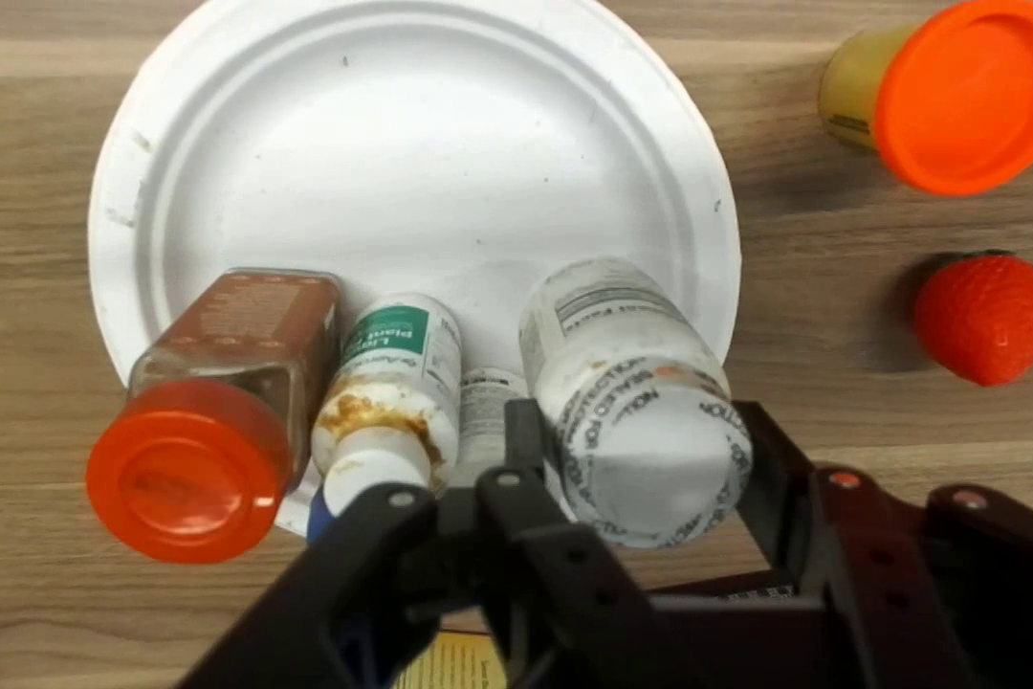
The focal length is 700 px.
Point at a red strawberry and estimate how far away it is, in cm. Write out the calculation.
Position in the image: (990, 320)
Edges: (947, 266), (1031, 367)
Span in the image = √((1031 − 947)² + (367 − 266)²) = 131 px
Actual span ≈ 4.3 cm
Distance from the camera = focal length × actual span / span in the image = 700 × 4.3 / 131 = 23.0 cm
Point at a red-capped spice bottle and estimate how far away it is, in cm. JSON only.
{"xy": [211, 422], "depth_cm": 15.8}
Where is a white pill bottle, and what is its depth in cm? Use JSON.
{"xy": [625, 391], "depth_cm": 14.0}
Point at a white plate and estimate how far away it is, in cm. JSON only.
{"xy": [408, 182], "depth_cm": 24.1}
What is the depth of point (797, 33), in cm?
23.1
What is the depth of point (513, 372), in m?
0.273
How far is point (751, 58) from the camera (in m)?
0.233
